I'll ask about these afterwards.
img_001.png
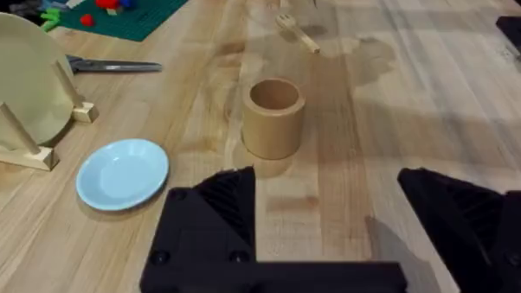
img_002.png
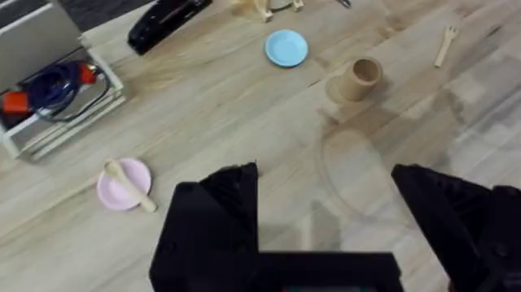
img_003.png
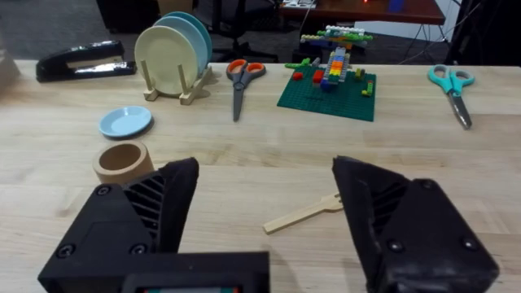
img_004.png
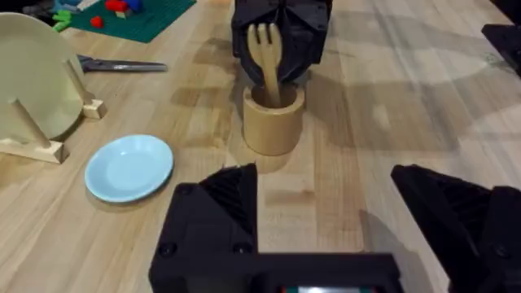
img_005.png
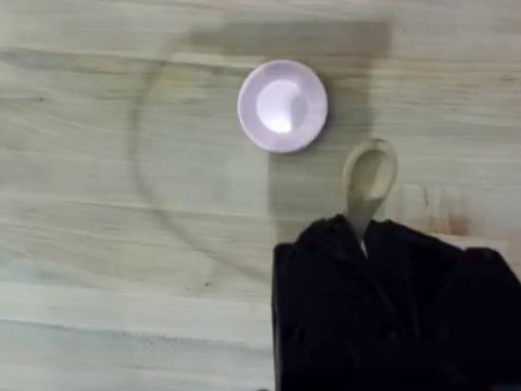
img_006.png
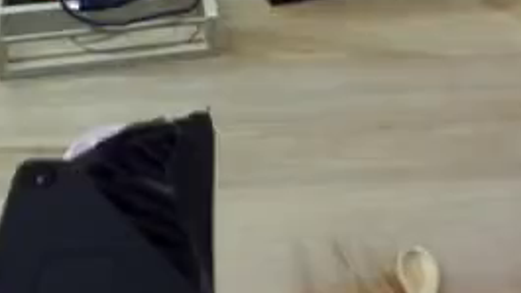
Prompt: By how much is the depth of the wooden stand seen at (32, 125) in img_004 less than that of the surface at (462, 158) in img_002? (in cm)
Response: 25.5 centimeters

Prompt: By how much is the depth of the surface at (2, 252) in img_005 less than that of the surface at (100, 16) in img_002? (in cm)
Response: 101.0 centimeters

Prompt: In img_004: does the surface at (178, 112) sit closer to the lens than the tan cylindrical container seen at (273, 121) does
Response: nope

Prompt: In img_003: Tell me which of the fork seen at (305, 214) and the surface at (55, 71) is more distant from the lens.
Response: the surface at (55, 71)

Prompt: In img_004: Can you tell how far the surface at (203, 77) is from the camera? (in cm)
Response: 38.9 centimeters

